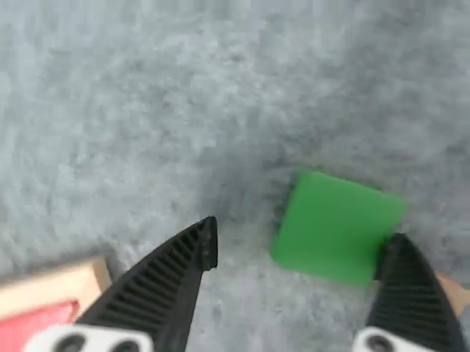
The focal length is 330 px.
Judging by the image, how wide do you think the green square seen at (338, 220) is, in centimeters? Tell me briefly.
3.4 cm, roughly.
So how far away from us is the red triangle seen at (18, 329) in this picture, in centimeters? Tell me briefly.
12.7 cm or so.
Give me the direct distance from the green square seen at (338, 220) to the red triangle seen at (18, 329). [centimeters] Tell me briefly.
~12.7 cm
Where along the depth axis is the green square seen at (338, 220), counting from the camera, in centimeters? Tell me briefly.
About 11.6 cm.
